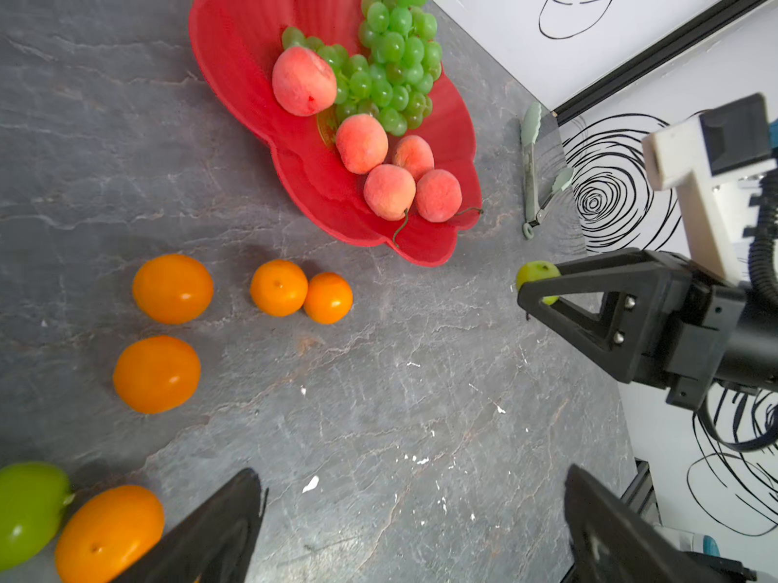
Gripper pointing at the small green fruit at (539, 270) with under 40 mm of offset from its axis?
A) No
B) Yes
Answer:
A
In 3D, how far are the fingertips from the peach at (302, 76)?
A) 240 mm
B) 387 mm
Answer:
A
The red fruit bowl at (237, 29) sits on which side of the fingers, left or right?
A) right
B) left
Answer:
B
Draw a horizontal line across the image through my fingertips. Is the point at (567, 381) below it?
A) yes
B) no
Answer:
B
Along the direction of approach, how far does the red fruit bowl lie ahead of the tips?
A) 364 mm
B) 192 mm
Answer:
B
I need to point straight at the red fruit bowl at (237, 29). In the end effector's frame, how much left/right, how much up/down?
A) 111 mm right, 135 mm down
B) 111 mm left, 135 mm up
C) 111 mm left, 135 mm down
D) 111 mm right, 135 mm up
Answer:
B
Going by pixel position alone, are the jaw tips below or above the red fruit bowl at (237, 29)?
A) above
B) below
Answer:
B
